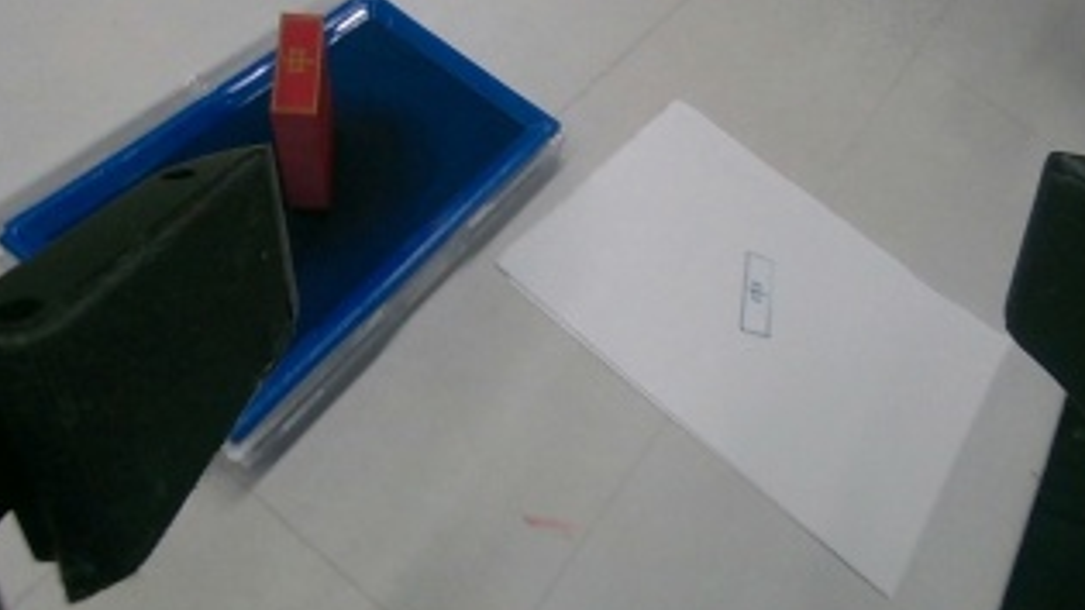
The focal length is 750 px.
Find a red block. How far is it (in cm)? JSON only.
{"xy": [301, 105], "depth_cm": 17.3}
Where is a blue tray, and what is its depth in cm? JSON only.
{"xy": [439, 156], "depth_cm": 22.8}
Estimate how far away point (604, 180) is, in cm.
25.5
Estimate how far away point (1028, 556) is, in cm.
22.3
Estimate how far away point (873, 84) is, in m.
0.317
